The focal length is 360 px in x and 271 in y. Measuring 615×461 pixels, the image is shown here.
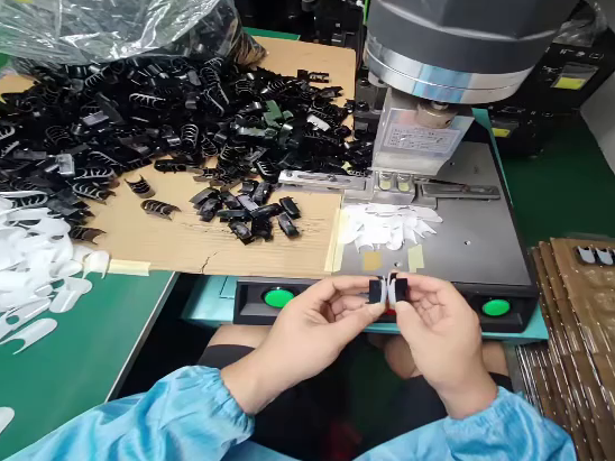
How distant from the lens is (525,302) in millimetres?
486

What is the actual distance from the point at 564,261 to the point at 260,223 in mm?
527

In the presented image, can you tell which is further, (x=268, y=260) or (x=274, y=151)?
(x=274, y=151)

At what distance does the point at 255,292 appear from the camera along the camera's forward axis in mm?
495

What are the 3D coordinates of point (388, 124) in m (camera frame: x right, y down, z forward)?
(0.085, -0.148, 0.353)

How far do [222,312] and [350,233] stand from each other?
0.221 meters

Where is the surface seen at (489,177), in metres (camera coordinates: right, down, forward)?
(0.315, -0.123, 0.568)

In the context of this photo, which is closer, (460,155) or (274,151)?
(274,151)

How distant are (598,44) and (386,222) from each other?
5.231 ft

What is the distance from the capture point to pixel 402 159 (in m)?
0.399

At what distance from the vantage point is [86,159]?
0.528 metres

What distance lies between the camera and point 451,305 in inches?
13.45

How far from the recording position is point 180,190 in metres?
0.527

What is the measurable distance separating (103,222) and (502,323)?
57.5 centimetres

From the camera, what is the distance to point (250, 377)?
0.328 meters

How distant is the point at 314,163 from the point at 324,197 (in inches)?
2.80

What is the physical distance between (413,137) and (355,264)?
22.3 centimetres

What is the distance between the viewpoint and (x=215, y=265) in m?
0.468

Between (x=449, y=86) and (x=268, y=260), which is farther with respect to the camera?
(x=268, y=260)

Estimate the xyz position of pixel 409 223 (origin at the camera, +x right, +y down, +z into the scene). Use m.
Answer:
(0.147, -0.013, 0.496)

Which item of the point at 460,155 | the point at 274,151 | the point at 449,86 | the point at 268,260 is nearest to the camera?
the point at 449,86

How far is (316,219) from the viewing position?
0.503 metres

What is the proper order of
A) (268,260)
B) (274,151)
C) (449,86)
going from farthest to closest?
(274,151)
(268,260)
(449,86)
